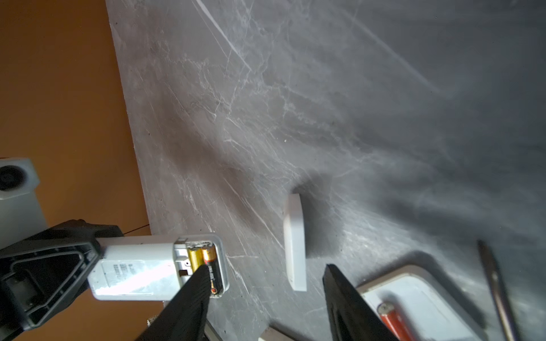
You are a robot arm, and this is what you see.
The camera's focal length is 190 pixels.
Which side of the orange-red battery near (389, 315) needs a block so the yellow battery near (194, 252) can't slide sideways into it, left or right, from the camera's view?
left

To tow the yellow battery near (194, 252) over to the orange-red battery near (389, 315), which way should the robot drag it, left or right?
right

